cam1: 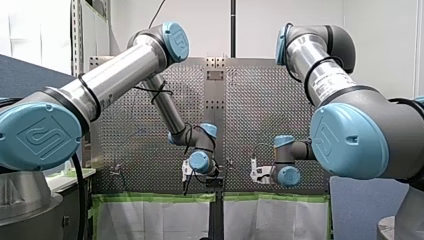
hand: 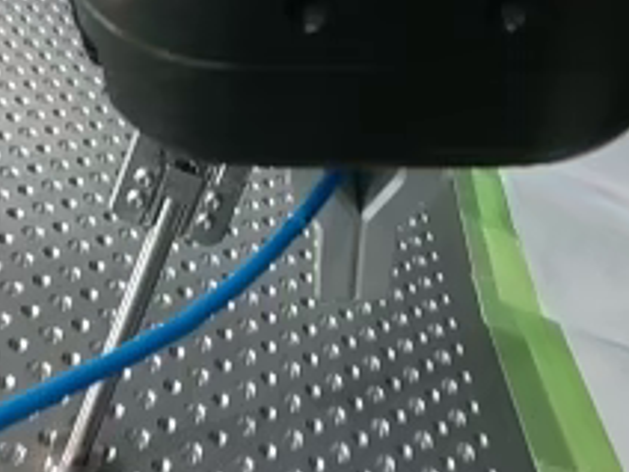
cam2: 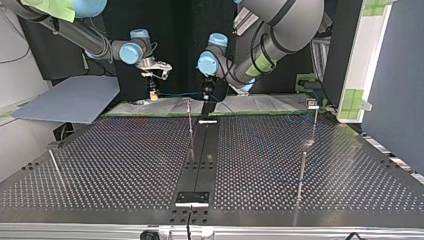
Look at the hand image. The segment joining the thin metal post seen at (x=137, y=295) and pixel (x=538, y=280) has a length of 0.344 m.
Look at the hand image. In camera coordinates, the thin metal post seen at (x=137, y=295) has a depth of 0.257 m.
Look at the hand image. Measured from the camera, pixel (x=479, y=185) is 0.619 m away.
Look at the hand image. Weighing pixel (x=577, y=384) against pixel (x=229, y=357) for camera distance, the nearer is pixel (x=229, y=357).
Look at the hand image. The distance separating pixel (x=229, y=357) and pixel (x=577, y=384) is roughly 0.194 m.
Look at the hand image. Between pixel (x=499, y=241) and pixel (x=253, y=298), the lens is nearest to pixel (x=253, y=298).
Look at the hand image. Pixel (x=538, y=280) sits 0.546 m from the camera.
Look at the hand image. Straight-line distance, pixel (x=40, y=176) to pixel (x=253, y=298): 0.117 m.
